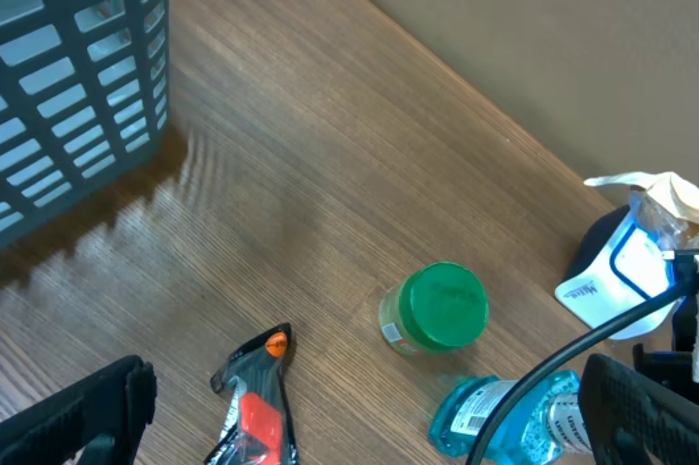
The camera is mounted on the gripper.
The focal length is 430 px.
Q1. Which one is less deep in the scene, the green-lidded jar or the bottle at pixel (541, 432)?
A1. The bottle

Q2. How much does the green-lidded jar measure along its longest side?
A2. 9.4 centimetres

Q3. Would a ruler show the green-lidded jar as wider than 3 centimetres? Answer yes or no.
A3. Yes

